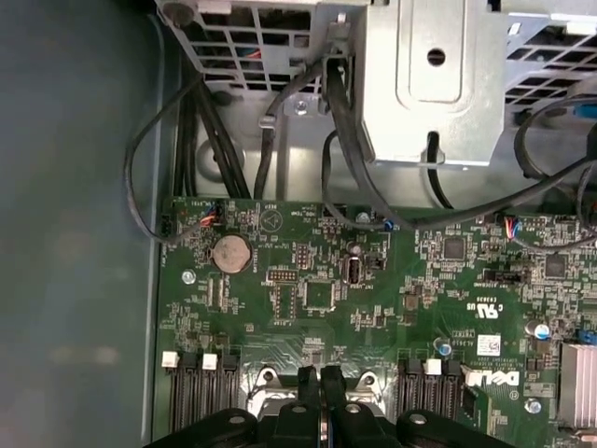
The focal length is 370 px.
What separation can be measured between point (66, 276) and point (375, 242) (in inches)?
5.73

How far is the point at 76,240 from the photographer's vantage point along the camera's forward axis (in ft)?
0.424

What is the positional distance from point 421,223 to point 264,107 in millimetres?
112

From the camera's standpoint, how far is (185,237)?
0.620ft

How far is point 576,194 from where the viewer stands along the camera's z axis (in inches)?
7.91

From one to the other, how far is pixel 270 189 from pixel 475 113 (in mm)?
122

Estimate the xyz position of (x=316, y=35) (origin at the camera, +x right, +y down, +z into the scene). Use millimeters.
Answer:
(8, -77, 148)

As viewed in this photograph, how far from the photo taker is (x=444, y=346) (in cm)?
19.7

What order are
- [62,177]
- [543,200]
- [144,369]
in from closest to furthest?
[62,177]
[144,369]
[543,200]

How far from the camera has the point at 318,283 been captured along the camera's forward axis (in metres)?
0.204

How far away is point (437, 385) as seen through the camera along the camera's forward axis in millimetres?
200

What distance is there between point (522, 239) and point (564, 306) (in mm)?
44

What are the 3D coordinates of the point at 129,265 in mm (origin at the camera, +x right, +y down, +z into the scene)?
(-78, 18, 172)

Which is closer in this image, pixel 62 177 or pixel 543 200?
pixel 62 177

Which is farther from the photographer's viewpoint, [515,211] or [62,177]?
[515,211]

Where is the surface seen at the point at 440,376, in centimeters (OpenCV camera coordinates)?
(7.7, 8.0, 19.7)

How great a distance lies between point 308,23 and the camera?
140 millimetres

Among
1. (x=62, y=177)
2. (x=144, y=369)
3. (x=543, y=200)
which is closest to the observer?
(x=62, y=177)

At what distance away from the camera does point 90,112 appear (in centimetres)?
13.4

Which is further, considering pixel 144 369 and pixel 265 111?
pixel 265 111

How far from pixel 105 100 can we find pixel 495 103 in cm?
14.3

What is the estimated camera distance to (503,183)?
219 mm
